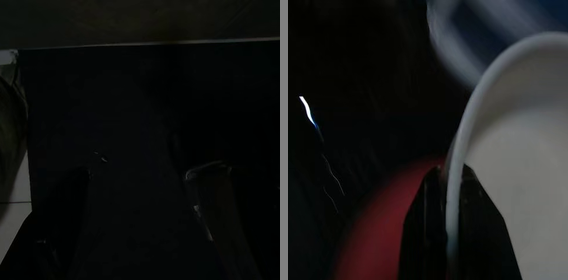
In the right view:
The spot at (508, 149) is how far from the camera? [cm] Roughly 12.8 centimeters.
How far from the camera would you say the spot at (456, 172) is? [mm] Its depth is about 68 millimeters.
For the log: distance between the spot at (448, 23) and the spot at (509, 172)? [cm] I get 32.8 centimeters.
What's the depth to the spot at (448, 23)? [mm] It's about 382 millimeters away.
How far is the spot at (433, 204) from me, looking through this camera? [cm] Maybe 7.2 centimeters.
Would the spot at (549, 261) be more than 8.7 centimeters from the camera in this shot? yes
